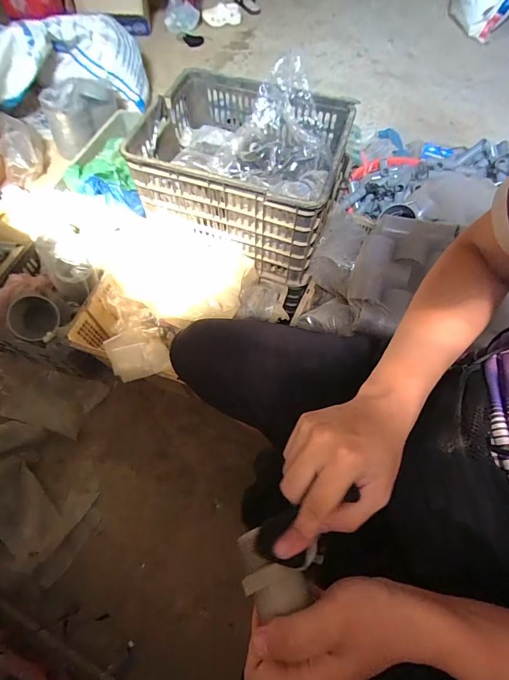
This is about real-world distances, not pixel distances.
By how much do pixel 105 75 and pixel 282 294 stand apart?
1.398 meters

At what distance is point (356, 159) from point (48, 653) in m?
1.700

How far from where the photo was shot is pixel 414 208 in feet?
2.987

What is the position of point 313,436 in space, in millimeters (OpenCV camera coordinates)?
(46, 75, 274)

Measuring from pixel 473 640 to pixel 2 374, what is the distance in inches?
47.02

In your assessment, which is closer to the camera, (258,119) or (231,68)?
(258,119)

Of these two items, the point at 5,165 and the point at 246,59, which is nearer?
the point at 5,165

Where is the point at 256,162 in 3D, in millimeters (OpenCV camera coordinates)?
(5, -418, 824)

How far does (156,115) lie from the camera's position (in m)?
0.805

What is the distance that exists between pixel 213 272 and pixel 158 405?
16.36 inches

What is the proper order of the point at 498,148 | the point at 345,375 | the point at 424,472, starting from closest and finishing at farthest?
the point at 424,472 < the point at 345,375 < the point at 498,148

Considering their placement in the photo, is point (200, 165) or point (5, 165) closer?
point (200, 165)

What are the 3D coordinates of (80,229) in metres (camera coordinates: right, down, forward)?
(-0.563, -0.355, 1.124)

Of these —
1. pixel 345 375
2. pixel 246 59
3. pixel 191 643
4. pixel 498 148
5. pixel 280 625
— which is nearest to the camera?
pixel 280 625

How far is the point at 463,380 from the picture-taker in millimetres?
379

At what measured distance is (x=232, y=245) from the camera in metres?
0.859

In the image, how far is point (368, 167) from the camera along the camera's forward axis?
1233 mm

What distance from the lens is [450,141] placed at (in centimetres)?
182.0

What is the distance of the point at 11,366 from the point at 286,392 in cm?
95.4

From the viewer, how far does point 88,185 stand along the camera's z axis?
1.021 meters

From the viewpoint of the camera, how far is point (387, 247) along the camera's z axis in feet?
2.489

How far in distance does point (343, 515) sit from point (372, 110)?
1954mm

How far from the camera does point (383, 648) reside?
0.223 metres
